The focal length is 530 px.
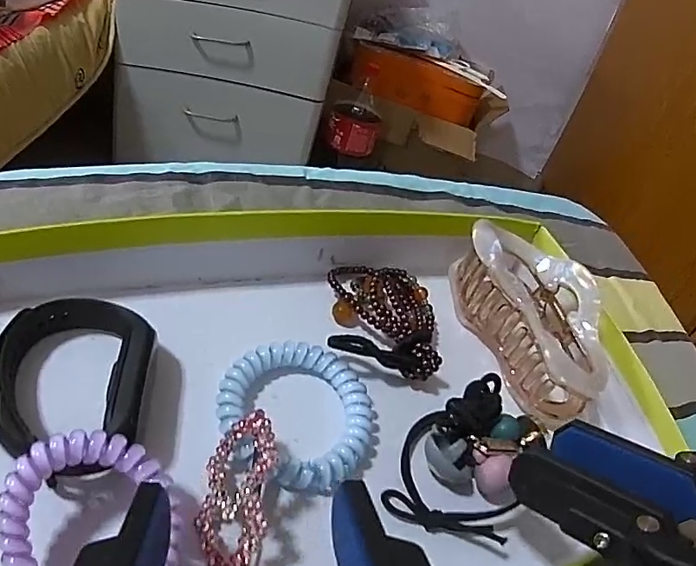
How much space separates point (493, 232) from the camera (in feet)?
0.736

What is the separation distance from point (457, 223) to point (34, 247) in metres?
0.178

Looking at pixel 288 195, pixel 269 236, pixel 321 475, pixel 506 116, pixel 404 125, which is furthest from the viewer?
pixel 506 116

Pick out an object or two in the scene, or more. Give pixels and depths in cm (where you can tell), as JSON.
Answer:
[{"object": "purple coil tie", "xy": [49, 492]}, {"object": "blue coil tie", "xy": [300, 414]}, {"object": "black band", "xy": [75, 370]}, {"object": "pink rhinestone hair clip", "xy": [240, 504], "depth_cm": 14.1}, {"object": "dark bead bracelet", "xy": [383, 305]}]

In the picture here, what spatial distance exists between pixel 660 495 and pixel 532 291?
102 millimetres

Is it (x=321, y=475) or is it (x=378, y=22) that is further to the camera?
(x=378, y=22)

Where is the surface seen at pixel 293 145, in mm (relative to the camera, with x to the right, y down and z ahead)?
(-93, -254, 960)

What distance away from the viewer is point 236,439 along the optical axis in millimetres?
149

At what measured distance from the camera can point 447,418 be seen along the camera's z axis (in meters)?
0.179

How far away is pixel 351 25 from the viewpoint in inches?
44.92

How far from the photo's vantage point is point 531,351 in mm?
201

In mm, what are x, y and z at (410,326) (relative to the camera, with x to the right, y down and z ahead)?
(24, 16, 202)

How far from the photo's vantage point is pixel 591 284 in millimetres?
215

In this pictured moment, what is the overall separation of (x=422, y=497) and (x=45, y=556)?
4.77 inches

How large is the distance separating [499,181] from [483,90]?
1.326 ft

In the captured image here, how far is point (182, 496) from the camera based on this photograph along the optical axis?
0.142m

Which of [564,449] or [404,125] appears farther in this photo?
[404,125]

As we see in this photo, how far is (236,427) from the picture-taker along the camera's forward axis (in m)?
0.151
